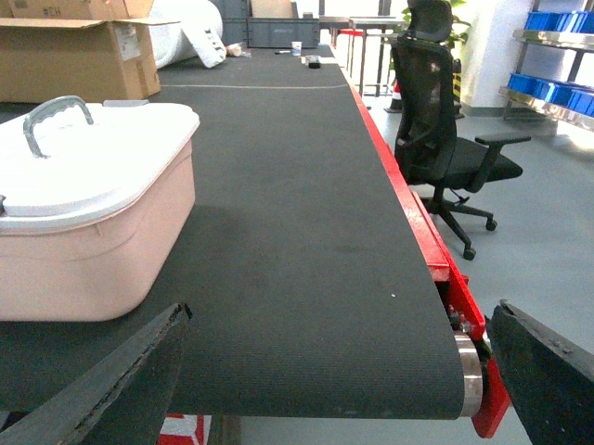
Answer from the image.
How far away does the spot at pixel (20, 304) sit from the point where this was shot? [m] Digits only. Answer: 0.353
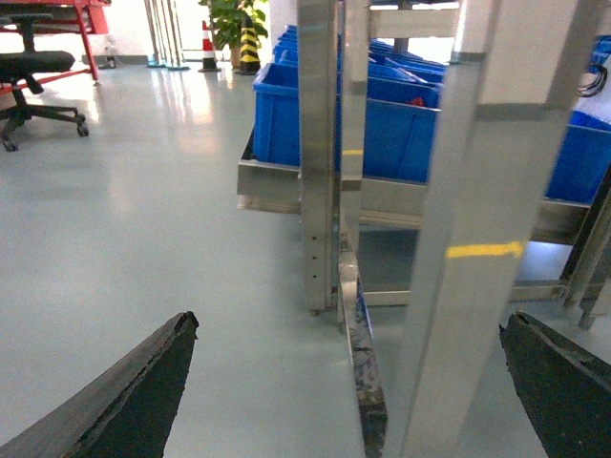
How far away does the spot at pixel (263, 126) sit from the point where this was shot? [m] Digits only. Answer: 0.793
